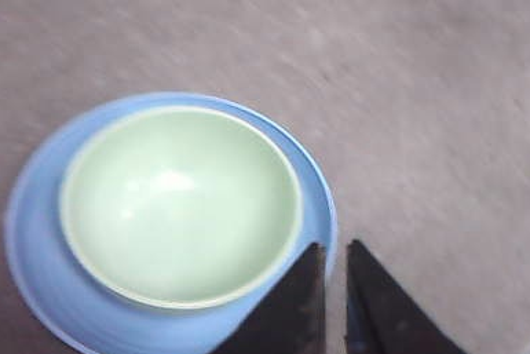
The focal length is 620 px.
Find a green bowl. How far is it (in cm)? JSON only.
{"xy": [181, 200], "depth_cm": 42.6}
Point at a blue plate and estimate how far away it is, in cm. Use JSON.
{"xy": [116, 331], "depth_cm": 36.2}
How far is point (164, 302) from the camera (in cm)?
36.8
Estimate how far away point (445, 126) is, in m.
0.54
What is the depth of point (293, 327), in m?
0.09
